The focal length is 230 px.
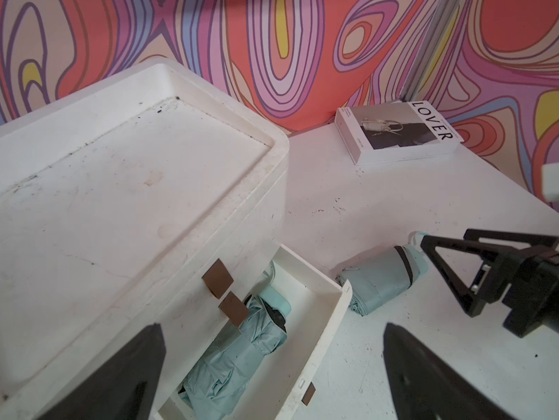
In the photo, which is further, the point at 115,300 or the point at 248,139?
the point at 248,139

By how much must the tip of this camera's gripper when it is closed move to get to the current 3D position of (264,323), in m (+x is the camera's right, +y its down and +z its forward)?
(-0.017, 0.094, 0.221)

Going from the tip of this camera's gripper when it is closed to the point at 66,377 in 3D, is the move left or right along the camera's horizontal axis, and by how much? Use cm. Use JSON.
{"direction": "left", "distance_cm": 11.4}

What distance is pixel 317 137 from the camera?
63.5 cm

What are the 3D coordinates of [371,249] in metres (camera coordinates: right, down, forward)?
(0.175, 0.069, 0.454)

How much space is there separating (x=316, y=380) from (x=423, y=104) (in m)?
0.693

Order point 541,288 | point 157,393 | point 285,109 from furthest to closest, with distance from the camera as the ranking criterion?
point 285,109 > point 157,393 > point 541,288

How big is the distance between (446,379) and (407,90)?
2.930 ft

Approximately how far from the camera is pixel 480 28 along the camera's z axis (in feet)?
1.884

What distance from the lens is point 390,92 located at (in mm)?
762

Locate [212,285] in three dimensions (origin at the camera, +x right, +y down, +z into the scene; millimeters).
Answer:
(-58, 61, 202)

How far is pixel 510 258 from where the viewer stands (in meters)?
0.203

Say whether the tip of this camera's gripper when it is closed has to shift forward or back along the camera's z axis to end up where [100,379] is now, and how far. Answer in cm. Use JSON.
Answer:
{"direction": "back", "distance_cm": 3.1}

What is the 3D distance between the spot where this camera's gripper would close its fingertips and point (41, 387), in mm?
130

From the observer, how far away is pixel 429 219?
49.5 cm

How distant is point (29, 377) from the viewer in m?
0.125

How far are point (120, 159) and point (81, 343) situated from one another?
157mm

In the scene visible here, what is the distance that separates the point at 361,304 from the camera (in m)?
0.362

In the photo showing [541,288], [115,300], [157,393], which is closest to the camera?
[115,300]

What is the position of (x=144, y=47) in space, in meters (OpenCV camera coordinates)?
(-0.236, -0.264, 0.394)

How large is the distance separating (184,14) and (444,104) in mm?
721

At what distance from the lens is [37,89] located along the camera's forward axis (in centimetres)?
36.2

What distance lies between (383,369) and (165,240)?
34.8 cm

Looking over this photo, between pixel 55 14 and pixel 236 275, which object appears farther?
pixel 55 14

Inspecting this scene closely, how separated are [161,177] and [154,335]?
15.6 cm

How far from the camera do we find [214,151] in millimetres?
234

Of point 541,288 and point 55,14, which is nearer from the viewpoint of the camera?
point 541,288
